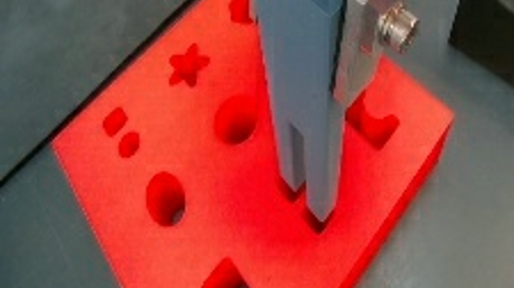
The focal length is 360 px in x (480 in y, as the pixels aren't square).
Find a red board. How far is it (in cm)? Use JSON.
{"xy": [188, 126], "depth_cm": 28.4}
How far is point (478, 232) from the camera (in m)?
0.271
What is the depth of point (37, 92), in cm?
34.7
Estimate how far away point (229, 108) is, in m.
0.296
